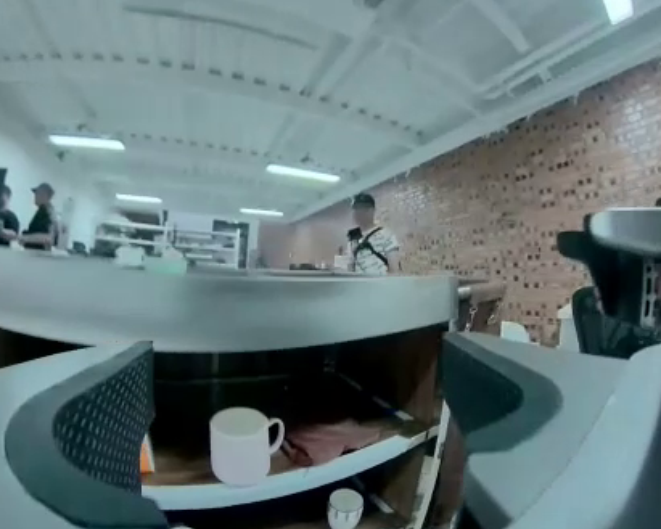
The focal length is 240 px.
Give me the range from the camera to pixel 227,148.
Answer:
350.0 cm
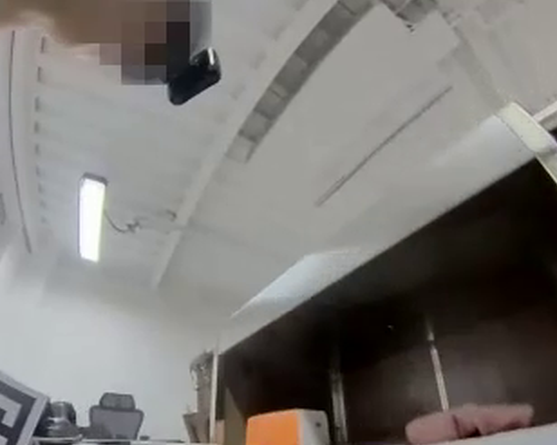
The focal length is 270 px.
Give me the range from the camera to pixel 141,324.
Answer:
330.2 cm
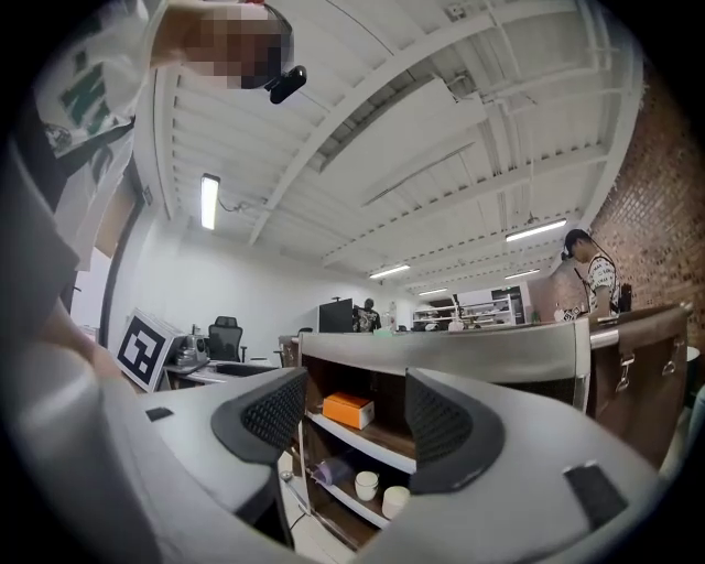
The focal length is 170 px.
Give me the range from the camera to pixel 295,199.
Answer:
225.2 cm
